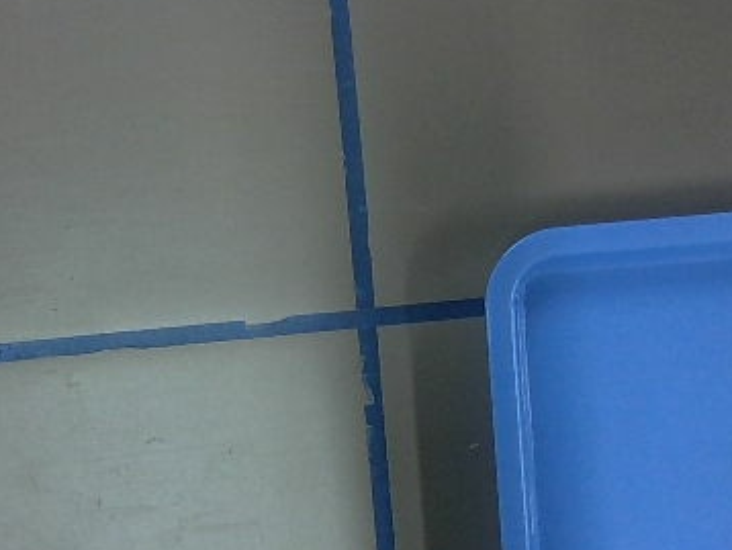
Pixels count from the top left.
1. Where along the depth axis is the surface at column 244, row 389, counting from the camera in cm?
49.7 cm
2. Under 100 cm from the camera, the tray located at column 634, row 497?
yes
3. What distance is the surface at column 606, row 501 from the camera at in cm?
51.3 cm
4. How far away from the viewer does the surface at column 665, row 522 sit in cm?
51.6 cm
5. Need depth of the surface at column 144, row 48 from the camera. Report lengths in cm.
48.4 cm
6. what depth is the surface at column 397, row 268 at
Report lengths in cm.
49.9 cm
